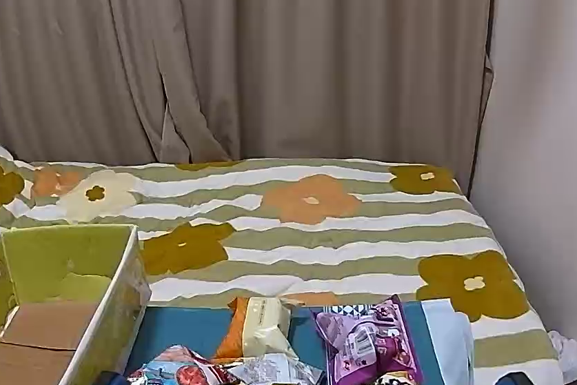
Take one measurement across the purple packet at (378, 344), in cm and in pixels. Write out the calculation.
True size ≈ 9.9 cm
Opposite edges: (326, 353), (410, 339)
Apparent size = √((410 − 326)² + (353 − 339)²) = 85 px
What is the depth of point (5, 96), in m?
1.269
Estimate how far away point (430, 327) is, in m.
0.558
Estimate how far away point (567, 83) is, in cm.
85.3
